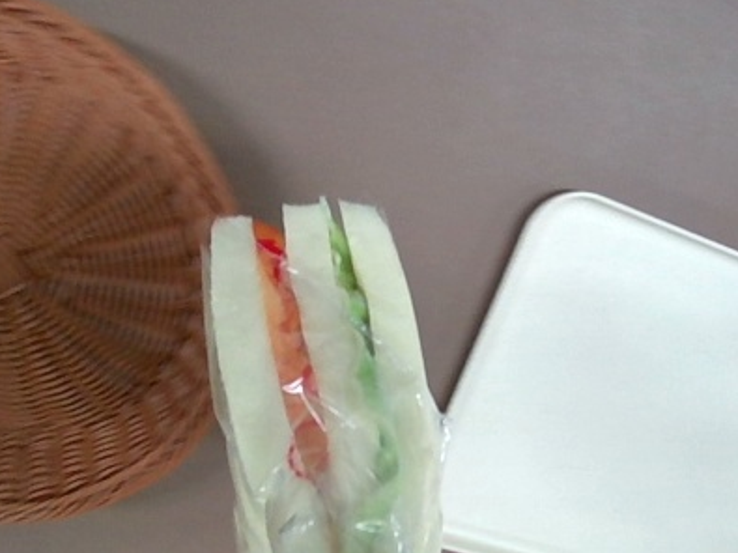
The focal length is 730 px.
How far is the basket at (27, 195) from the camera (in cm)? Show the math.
Actual size ≈ 28.2 cm
Opposite edges: (31, 0), (31, 520)
Size in pixels = 520 - 0 = 520 px
Depth = focal length · actual size / size in pixels = 730 · 28.2 / 520 = 39.6 cm
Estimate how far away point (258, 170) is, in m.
0.423
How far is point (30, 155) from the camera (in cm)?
39.8
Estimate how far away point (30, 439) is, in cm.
45.3
